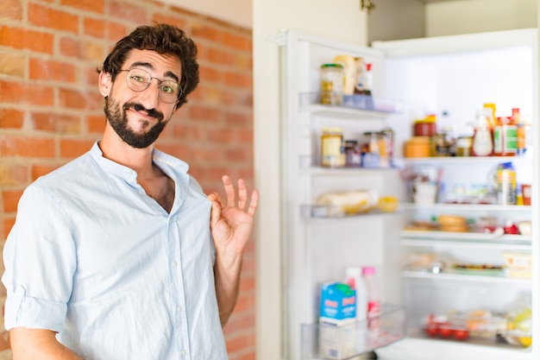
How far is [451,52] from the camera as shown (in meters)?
2.76

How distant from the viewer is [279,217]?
7.78 ft

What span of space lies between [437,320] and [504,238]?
457 mm

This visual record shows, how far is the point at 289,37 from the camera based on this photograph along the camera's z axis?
234cm

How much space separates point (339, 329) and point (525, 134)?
1099 mm

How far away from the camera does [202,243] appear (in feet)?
5.57

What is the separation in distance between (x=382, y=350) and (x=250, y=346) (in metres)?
0.74

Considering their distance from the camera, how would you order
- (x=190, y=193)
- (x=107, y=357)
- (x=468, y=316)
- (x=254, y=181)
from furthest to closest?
(x=468, y=316), (x=254, y=181), (x=190, y=193), (x=107, y=357)

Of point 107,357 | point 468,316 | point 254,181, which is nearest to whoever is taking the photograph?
point 107,357

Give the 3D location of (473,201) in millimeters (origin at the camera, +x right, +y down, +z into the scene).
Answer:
(865, 92, 2920)

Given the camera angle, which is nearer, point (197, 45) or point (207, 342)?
point (207, 342)

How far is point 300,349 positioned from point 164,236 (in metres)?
0.95

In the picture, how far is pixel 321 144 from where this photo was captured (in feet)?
7.98

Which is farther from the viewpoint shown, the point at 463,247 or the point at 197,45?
the point at 463,247

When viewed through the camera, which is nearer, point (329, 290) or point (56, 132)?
point (56, 132)

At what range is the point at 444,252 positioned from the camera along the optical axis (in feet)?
10.0

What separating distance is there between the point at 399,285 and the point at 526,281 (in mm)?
532

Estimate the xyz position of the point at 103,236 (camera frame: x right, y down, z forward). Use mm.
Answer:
(-360, 121, 1479)

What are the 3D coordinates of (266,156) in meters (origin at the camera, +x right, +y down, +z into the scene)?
(-0.01, -0.08, 2.33)

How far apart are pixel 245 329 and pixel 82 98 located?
3.10ft

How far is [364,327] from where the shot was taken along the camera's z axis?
8.11ft

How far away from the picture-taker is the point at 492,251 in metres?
2.91

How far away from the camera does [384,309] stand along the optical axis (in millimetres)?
2670
